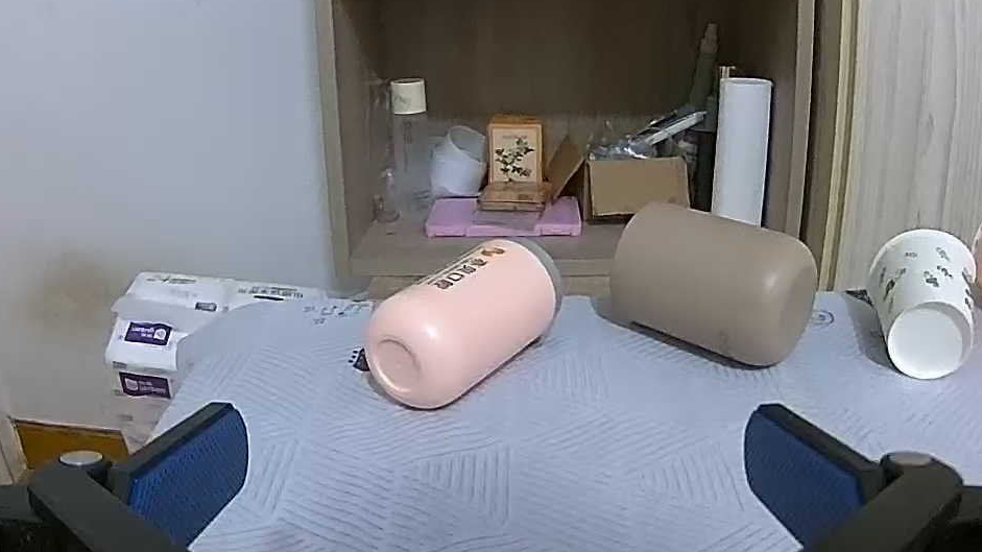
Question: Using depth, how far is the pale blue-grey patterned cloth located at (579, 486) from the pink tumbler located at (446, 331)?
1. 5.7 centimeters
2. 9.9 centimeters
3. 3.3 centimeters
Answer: 2

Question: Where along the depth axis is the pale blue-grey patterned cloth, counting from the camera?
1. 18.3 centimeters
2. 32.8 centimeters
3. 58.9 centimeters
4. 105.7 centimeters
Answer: 2

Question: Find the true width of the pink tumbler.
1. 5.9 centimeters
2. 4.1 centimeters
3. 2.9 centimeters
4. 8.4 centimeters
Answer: 1

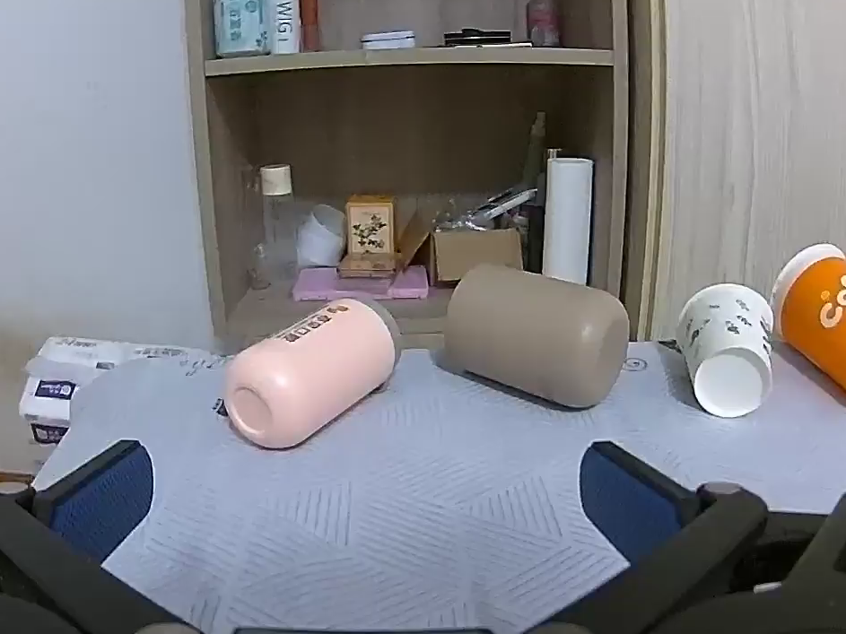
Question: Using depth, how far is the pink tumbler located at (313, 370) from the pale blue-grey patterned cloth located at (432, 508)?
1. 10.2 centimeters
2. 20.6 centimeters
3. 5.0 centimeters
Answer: 1

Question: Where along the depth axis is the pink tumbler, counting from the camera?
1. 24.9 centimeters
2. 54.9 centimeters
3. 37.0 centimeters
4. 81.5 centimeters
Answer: 3

